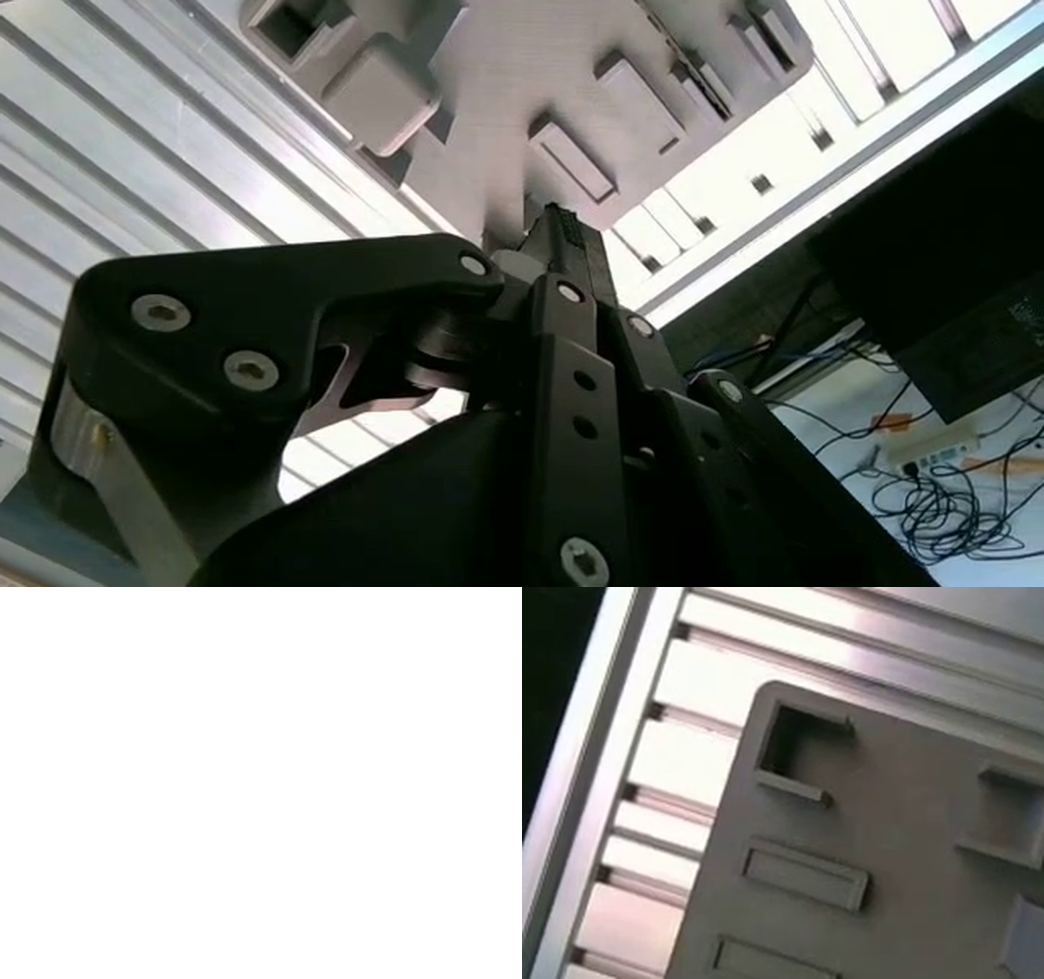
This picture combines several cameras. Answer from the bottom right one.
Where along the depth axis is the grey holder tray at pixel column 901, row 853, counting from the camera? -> Approximately 360 mm.
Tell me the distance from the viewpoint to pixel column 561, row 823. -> Approximately 389 mm.
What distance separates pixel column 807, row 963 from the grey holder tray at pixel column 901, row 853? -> Approximately 64 mm.
